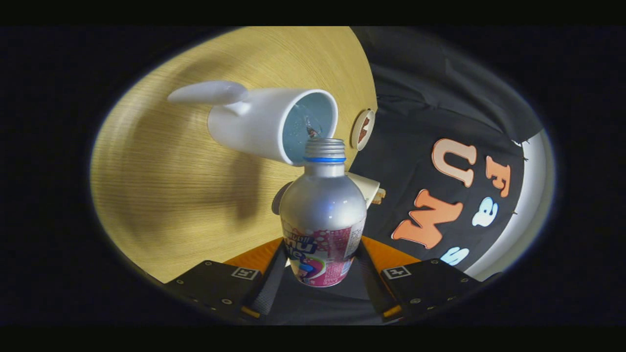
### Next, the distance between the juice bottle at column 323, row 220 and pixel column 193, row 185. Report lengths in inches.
5.1in

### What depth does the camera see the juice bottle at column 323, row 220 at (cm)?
9.5cm

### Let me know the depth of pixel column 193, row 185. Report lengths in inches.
4.6in

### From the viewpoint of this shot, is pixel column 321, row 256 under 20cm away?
Yep

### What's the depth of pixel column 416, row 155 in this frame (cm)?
61.5cm

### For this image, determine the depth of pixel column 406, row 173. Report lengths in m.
0.624m

